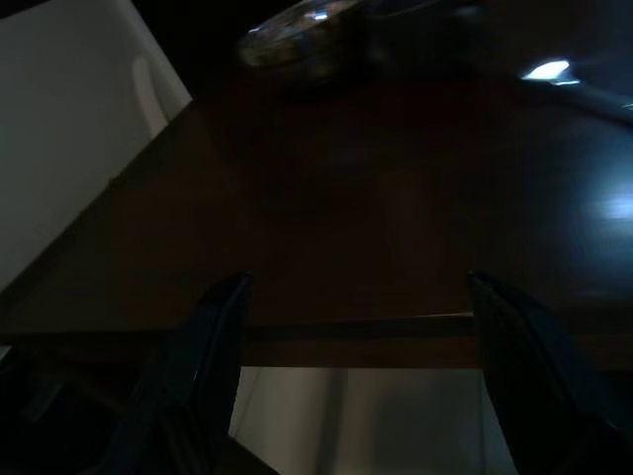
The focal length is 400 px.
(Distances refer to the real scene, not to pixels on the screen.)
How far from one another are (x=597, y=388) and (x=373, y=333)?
0.14 m

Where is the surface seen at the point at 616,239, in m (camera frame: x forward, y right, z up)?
(0.182, 0.138, -0.004)

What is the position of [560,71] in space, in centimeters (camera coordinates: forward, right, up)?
(29.2, 18.0, 11.8)

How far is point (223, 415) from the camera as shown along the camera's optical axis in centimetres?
8.1

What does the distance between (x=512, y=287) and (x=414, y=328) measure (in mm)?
108

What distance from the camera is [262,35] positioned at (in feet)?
1.36

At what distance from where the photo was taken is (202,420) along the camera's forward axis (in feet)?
0.22

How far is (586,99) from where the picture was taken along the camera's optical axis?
26.0 cm

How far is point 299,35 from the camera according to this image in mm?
381

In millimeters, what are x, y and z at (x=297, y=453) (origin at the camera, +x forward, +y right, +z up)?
(858, -40, -478)

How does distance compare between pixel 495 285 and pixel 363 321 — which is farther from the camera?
pixel 363 321

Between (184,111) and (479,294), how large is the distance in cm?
65.9

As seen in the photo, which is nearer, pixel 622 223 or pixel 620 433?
pixel 620 433

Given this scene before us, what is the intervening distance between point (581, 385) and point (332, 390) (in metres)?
0.93

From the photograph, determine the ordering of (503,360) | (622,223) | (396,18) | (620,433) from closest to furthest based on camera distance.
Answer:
(620,433), (503,360), (622,223), (396,18)

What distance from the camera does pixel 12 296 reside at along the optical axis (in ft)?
1.30

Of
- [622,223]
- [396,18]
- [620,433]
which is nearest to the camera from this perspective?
[620,433]

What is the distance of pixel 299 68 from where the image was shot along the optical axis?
0.41 m

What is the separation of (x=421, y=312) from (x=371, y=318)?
26mm

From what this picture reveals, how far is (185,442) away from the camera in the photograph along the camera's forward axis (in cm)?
6.6

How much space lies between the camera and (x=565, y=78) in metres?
0.28

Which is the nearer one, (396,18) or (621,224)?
(621,224)

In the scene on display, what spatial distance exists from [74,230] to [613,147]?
50.7 centimetres
